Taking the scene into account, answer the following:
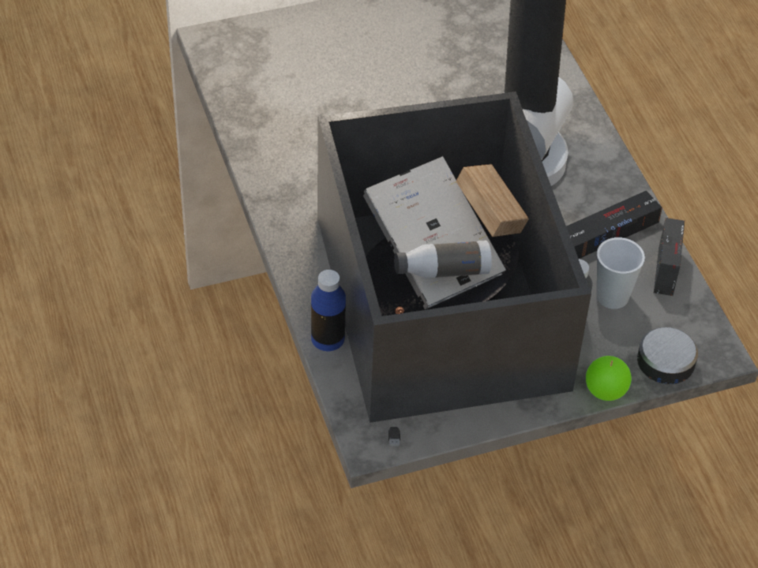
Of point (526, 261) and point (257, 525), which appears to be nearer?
point (526, 261)

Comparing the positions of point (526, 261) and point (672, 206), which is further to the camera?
point (672, 206)

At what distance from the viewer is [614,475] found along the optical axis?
3.34 m

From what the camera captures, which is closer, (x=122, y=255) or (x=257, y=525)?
(x=257, y=525)

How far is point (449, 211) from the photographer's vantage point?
8.576 ft

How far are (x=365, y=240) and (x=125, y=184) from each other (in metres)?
1.14

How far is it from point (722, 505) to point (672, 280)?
762mm

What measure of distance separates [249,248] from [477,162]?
35.64 inches

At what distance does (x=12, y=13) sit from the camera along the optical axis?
411.1 cm

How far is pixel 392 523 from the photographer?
3253mm

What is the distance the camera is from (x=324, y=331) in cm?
259.3

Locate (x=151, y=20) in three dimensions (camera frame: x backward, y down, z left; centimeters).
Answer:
(-411.2, -60.5, 52.0)

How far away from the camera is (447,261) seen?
8.313ft

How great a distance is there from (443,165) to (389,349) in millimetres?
346

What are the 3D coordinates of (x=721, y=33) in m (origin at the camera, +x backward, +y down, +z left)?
(-4.142, -0.578, -0.789)

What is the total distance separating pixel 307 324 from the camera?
2.66m

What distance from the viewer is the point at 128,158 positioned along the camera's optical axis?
382.6 centimetres
